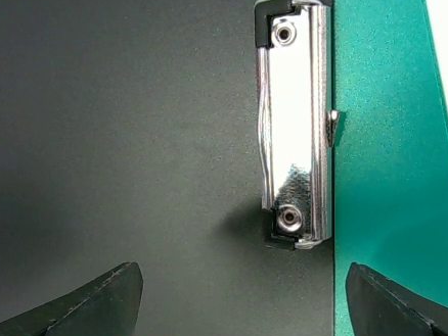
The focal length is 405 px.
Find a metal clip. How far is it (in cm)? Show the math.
Position in the image: (293, 123)
Edge pixels: (258, 122), (338, 120)
Apparent size = √((338 − 258)² + (122 − 120)²) = 80 px
True size ≈ 3.1 cm
Depth = focal length × true size ÷ apparent size = 405 × 3.1 ÷ 80 = 15.7 cm
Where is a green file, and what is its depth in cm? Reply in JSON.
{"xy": [389, 159], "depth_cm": 15.6}
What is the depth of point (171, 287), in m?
0.208
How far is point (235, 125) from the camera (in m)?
0.173
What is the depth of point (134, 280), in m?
0.147
